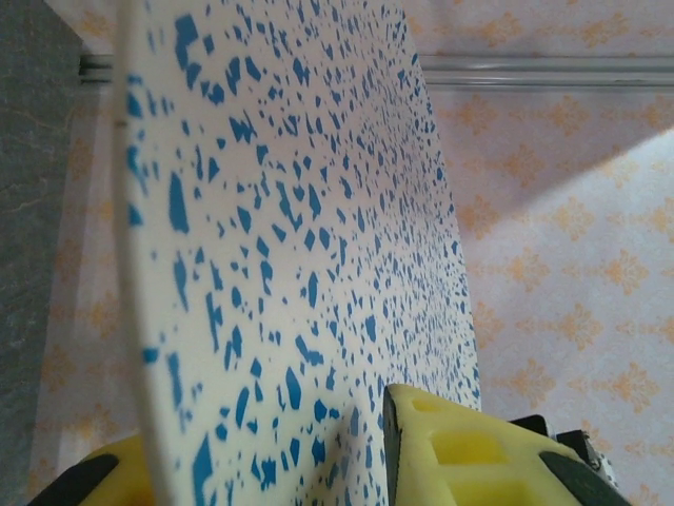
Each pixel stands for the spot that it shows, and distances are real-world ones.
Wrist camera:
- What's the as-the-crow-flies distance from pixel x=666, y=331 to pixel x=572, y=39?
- 0.384 meters.
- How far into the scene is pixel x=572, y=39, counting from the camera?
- 0.508 meters.
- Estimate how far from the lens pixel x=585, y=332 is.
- 0.523 meters.
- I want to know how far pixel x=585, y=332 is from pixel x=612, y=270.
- 0.089 meters.
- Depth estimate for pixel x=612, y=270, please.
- 0.531 meters.
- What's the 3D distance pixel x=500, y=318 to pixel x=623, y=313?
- 0.156 meters.
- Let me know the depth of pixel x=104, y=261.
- 0.556 meters.
